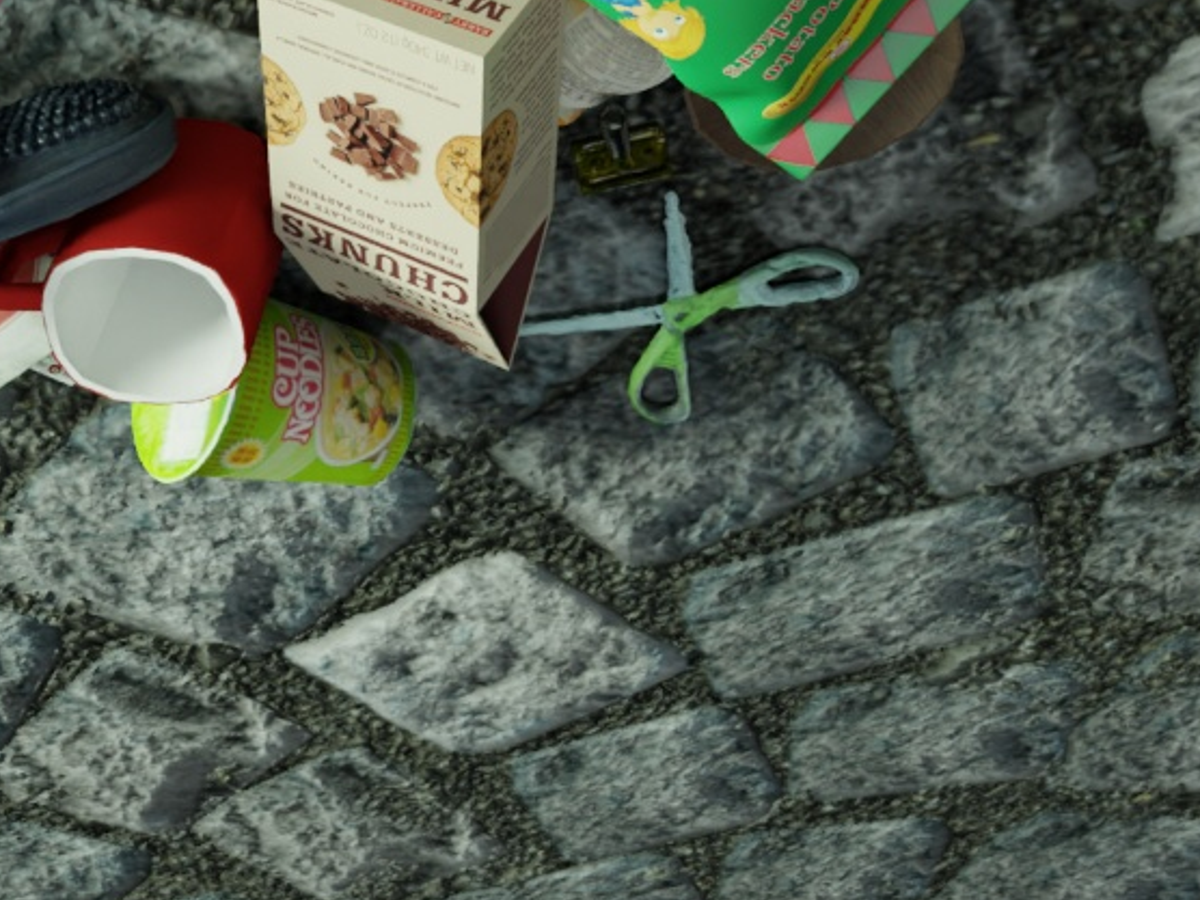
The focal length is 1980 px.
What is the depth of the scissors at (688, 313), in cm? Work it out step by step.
Edges: (644, 420), (830, 249)
Actual size across the line of sight ≈ 12.2 cm
Size in the image = √((830 - 644)² + (420 - 249)²) = 253 px
Depth = focal length · actual size / size in the image = 1980 · 12.2 / 253 = 95.5 cm
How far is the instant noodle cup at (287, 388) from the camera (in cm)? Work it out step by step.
Edges: (131, 406), (414, 412)
Actual size across the line of sight ≈ 13.1 cm
Size in the image = √((414 - 131)² + (412 - 406)²) = 283 px
Depth = focal length · actual size / size in the image = 1980 · 13.1 / 283 = 91.7 cm
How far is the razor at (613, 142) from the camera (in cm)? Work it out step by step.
Edges: (568, 147), (669, 147)
Actual size across the line of sight ≈ 4.2 cm
Size in the image = 669 - 568 = 101 px
Depth = focal length · actual size / size in the image = 1980 · 4.2 / 101 = 82.3 cm
